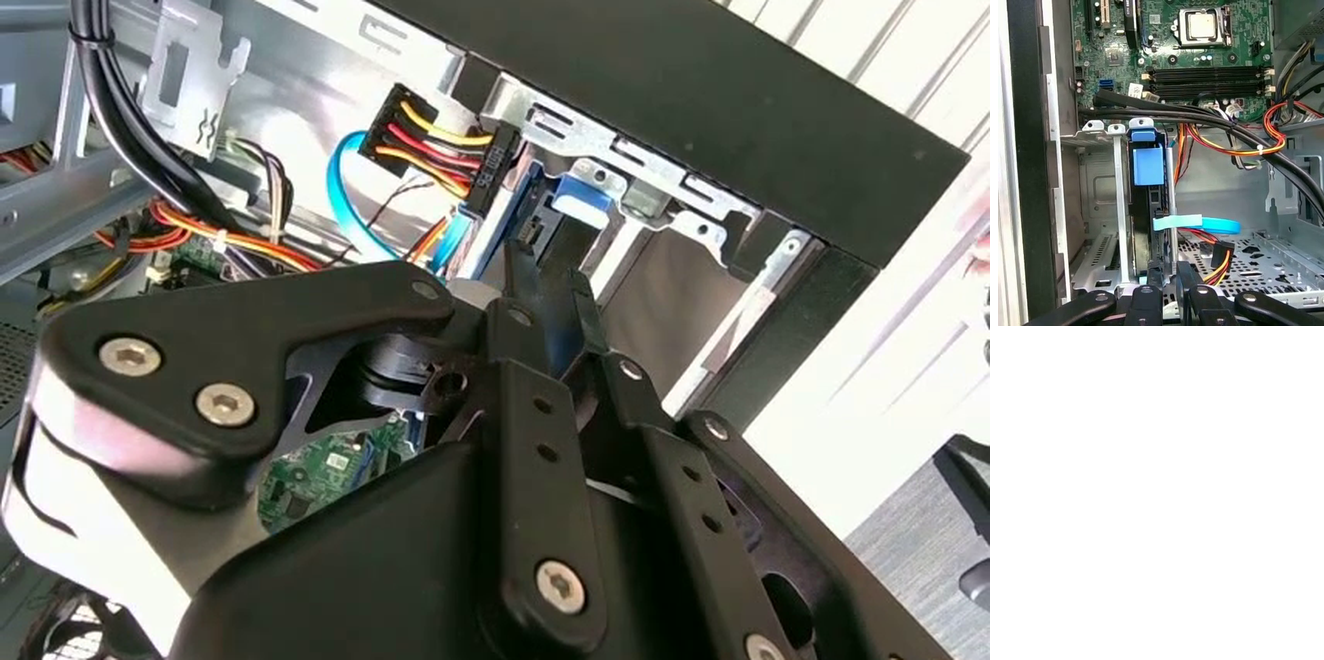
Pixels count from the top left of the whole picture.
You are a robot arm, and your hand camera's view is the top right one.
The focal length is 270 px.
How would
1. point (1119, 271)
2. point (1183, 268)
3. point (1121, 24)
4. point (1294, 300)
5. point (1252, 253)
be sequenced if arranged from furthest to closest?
point (1121, 24), point (1252, 253), point (1119, 271), point (1294, 300), point (1183, 268)

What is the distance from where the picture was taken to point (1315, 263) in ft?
0.864

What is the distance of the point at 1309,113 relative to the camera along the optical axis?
0.329 m

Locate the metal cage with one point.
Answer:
(1108, 197)

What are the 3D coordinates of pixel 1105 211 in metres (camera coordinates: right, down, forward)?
(-0.071, 0.062, 0.344)

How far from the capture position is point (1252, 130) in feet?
1.126

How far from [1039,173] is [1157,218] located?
0.277ft

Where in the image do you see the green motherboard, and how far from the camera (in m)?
[1167,41], 0.334 m

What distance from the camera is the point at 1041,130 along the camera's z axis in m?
0.170

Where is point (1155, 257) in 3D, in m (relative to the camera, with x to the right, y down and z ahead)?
(-0.004, 0.070, 0.199)

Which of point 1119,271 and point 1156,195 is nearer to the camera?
point 1156,195

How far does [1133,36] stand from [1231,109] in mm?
141

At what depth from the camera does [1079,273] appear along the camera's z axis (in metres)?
0.218

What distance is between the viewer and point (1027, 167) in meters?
0.170

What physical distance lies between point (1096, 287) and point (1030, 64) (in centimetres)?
16.2

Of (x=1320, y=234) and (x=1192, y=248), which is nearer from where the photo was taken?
(x=1320, y=234)

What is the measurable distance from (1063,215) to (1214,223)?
10.5cm

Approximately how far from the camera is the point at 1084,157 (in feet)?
1.121

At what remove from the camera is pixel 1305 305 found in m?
0.190

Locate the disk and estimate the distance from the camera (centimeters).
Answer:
[1146, 204], 19.7 centimeters
